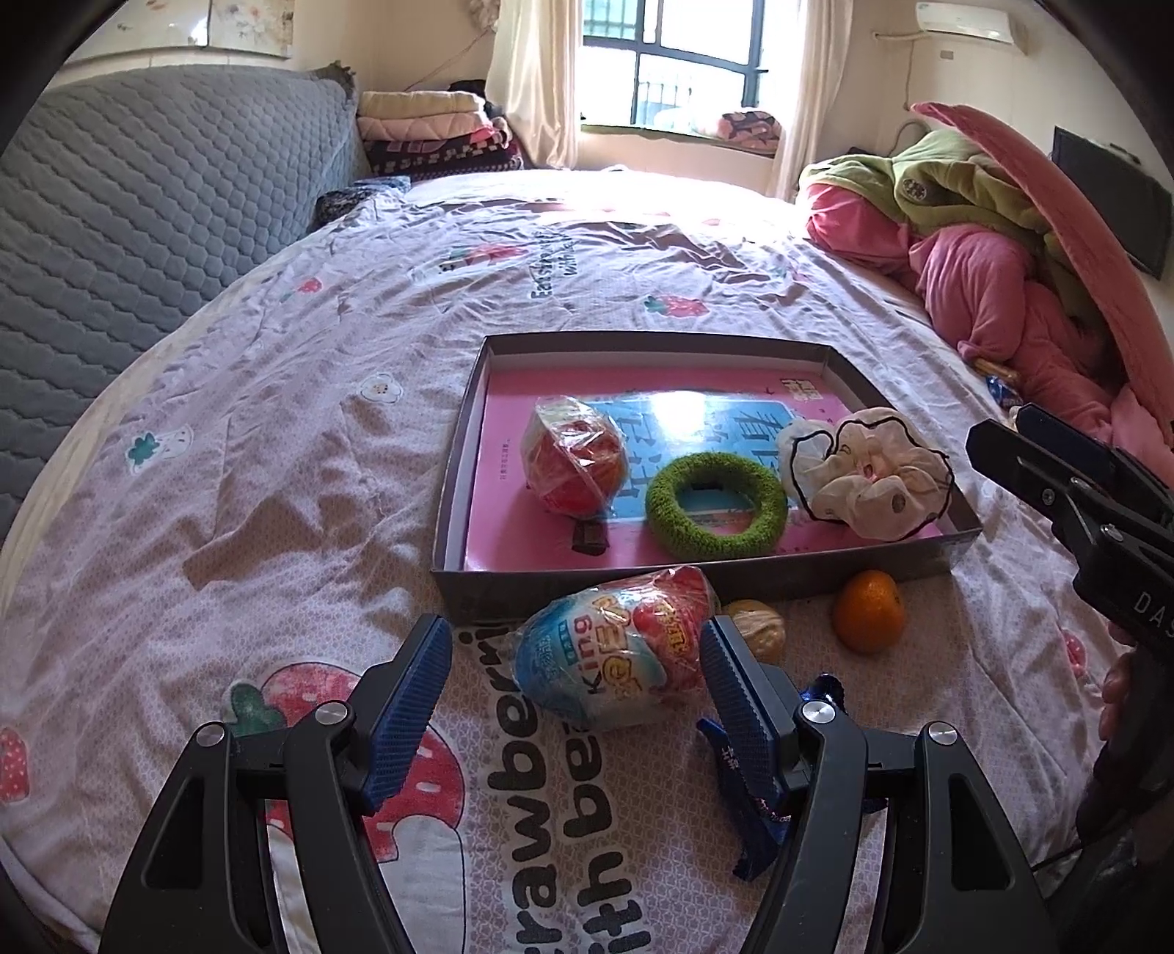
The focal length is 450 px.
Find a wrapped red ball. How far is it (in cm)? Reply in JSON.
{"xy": [573, 456], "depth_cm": 19.6}
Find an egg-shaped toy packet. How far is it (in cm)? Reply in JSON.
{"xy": [612, 650], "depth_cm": 13.7}
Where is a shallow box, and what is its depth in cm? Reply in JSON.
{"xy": [470, 419], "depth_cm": 27.1}
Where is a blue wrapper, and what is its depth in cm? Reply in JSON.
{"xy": [755, 823], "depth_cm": 12.2}
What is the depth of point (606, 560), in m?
0.22
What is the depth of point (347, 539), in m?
0.23
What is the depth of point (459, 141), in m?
1.30
